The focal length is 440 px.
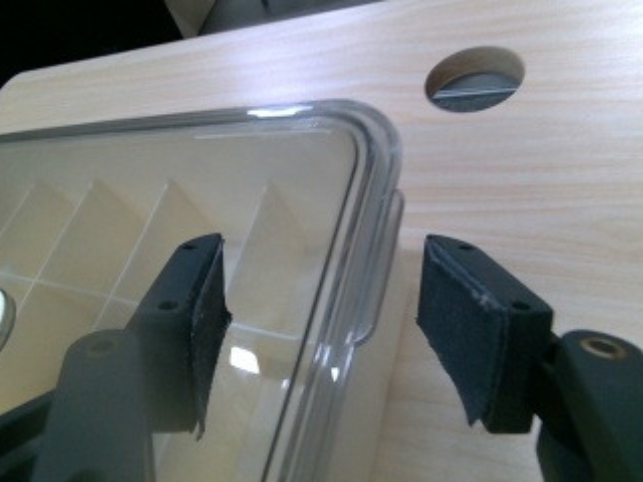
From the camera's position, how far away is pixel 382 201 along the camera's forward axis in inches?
4.74

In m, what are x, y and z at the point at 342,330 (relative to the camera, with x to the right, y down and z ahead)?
(0.005, 0.021, 0.105)

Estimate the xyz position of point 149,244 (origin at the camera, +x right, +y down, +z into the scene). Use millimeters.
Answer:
(-79, 1, 194)

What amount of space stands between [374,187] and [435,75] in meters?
0.165

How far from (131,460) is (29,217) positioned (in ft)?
0.853

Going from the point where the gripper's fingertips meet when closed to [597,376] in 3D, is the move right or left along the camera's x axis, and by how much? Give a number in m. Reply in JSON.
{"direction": "right", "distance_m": 0.040}

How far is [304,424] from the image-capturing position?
0.318 ft

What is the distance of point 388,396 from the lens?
0.172 metres

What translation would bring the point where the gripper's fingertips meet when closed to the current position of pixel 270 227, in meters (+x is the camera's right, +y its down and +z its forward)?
(-0.021, -0.012, 0.072)

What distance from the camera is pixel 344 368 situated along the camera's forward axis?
0.338 ft

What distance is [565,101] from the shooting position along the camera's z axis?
21.3 centimetres

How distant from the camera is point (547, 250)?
0.596 ft

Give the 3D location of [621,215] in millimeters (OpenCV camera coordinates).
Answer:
(116, -10, 179)

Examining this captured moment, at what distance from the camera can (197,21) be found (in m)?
1.748

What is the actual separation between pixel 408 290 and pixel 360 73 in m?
0.151

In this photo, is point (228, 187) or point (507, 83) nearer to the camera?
point (228, 187)

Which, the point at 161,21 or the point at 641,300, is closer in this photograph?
the point at 641,300

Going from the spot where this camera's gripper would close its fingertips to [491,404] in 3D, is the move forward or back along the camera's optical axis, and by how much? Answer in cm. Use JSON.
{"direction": "back", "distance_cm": 3.3}

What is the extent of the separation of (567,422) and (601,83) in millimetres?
198

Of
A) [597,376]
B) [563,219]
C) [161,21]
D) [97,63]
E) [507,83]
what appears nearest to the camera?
[597,376]

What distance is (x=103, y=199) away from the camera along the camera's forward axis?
0.231 meters

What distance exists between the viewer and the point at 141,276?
18.8 centimetres

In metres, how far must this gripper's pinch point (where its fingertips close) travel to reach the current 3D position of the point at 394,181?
0.033

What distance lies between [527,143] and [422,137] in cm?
4.9

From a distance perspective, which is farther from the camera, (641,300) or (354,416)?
(641,300)

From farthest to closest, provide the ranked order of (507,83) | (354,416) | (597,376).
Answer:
(507,83) > (354,416) > (597,376)

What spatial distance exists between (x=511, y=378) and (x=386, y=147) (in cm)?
7.4
